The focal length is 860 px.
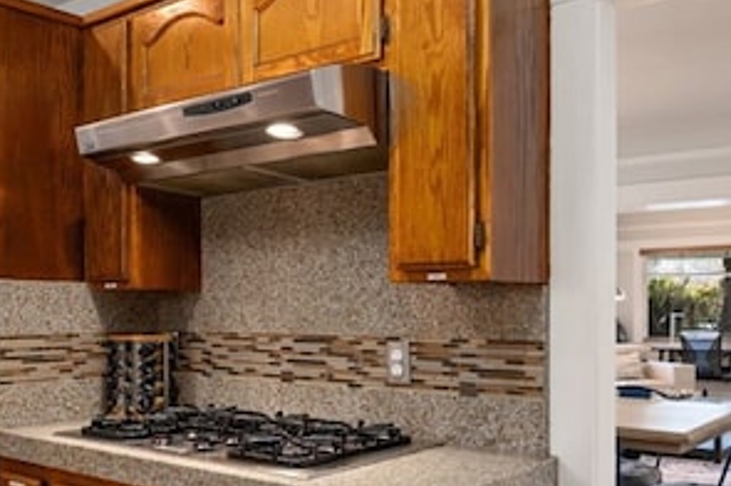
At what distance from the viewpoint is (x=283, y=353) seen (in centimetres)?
277

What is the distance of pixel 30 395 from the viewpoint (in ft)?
8.65

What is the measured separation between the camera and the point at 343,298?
8.60 ft

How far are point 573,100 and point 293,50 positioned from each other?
71 cm

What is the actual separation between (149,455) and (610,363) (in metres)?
1.17

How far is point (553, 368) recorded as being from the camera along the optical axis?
2.17m

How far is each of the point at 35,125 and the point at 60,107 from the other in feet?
0.37

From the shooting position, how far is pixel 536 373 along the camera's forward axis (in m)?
2.19

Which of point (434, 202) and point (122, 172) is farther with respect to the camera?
point (122, 172)

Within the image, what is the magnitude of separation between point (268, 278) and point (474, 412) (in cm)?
87

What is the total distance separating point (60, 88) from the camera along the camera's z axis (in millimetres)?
2778

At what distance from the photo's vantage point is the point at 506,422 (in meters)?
2.23

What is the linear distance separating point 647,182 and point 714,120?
760 mm

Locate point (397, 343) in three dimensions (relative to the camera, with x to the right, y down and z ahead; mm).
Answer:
(88, 292, 2476)

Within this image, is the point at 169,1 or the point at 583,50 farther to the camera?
the point at 169,1

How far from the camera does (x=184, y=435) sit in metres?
2.35

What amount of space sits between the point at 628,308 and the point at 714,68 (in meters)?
7.19

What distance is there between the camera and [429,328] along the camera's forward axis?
7.92 ft

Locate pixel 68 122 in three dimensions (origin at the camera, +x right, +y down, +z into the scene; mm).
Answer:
(-975, -390, 2786)

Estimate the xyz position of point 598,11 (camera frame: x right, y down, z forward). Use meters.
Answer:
(0.55, -0.55, 2.18)

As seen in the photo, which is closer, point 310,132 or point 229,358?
point 310,132
